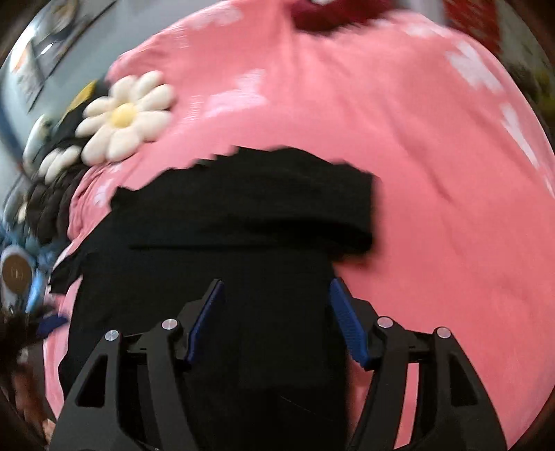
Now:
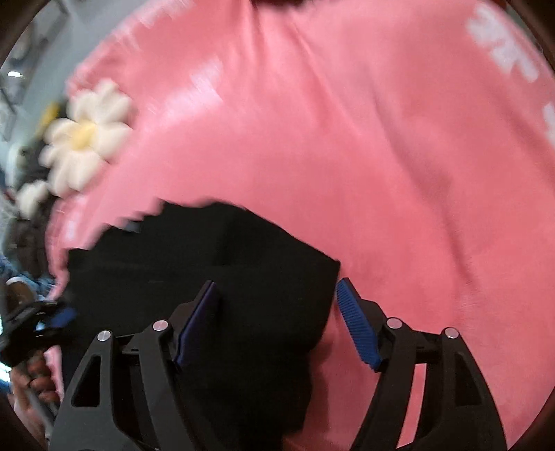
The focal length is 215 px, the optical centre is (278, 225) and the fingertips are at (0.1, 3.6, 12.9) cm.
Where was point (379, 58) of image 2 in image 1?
[390, 82]
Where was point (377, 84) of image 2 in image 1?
[389, 100]
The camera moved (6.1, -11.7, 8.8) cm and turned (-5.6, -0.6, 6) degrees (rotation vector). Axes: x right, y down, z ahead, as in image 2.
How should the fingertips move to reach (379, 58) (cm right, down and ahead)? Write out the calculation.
Match in image 1: (390, 82)
Lens distortion: too large to triangulate
Depth by eye ≈ 17.1 cm
Right of the camera ≈ 11.8 cm
Down from the camera ≈ -19.5 cm
From the fingertips = (right, down, depth) - fingertips = (11.8, -19.5, 17.1) - (0.1, 3.6, 12.9) = (11.7, -23.1, 4.2) cm
Would closing now pinch that exact spot? no
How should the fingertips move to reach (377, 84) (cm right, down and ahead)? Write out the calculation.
Match in image 1: (389, 100)
Lens distortion: too large to triangulate
Depth by eye ≈ 18.7 cm
Right of the camera ≈ 11.3 cm
Down from the camera ≈ -16.2 cm
From the fingertips = (right, down, depth) - fingertips = (11.3, -16.2, 18.7) - (0.1, 3.6, 12.9) = (11.2, -19.8, 5.8) cm
Would closing now pinch that exact spot? no
